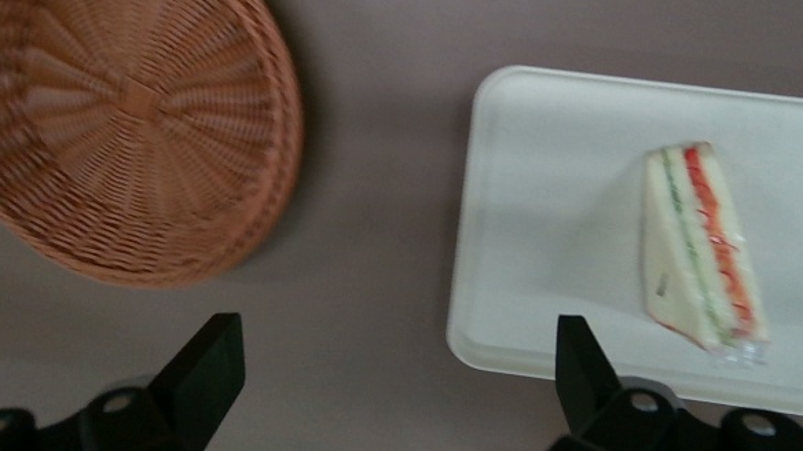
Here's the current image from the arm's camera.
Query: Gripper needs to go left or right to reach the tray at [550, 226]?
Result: right
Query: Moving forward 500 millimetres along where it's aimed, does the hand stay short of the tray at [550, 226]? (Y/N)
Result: N
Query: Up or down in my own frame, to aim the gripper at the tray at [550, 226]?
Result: down
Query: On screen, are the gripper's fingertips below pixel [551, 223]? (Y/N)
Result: Y
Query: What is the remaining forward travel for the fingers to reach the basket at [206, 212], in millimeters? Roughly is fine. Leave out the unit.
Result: 280
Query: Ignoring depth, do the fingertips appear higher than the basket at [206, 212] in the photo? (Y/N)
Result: N
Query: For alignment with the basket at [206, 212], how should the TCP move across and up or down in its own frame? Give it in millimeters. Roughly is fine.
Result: left by 185, down by 47
